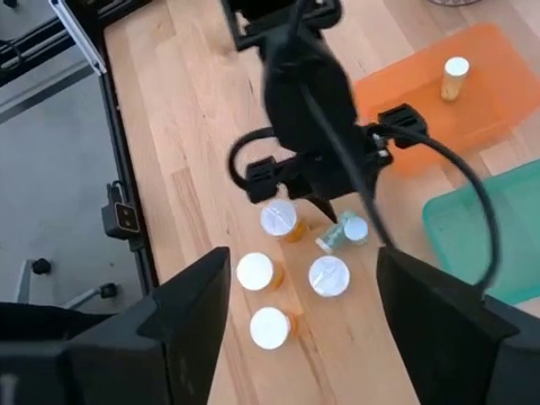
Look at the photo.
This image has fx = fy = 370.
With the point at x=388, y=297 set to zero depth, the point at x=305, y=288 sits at 379mm.
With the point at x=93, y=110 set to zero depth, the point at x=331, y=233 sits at -1343mm.
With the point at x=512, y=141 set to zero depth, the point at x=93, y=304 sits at 1059mm.
